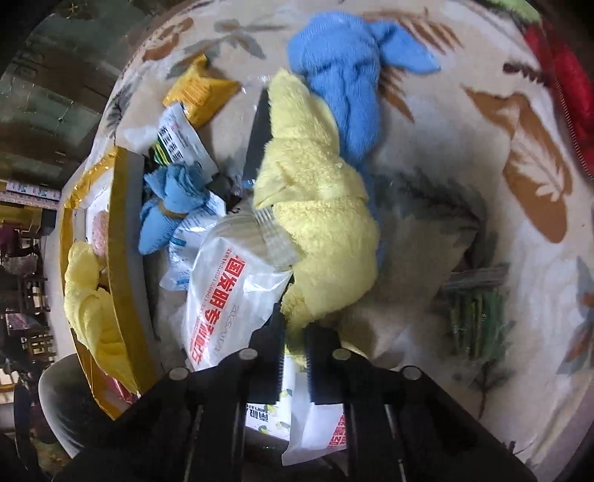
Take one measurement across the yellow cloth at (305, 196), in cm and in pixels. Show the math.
True span ≈ 4.3 cm
Endpoints: (273, 205), (362, 183)
Span in the image = √((362 − 273)² + (205 − 183)²) = 92 px
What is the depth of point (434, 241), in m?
0.123
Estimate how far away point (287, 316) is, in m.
0.108
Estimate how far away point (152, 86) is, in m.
0.176
